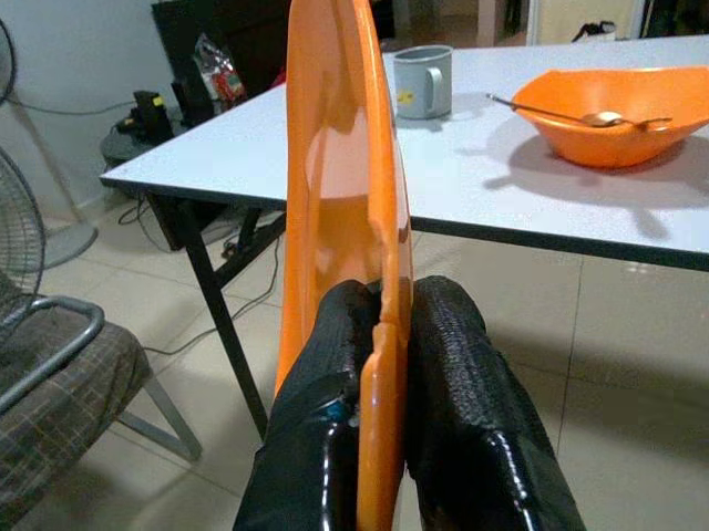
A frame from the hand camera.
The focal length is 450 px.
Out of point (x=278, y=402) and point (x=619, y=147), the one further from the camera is point (x=619, y=147).
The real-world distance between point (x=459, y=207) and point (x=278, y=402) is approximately three hundred fifty-four millimetres.
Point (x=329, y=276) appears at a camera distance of one hundred eighty millimetres.
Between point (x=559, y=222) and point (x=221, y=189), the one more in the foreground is point (x=559, y=222).
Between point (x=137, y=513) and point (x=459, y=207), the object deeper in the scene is point (x=137, y=513).
